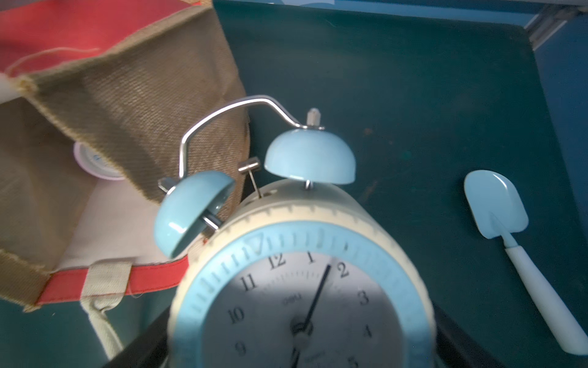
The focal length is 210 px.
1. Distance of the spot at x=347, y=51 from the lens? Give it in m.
0.422 m
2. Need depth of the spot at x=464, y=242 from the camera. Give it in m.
0.285 m
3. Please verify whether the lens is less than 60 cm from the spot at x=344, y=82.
Yes
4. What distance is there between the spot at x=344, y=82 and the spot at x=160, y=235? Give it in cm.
39.8 cm
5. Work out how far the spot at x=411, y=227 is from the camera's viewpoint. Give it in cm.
29.5 cm
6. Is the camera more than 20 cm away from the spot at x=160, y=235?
No
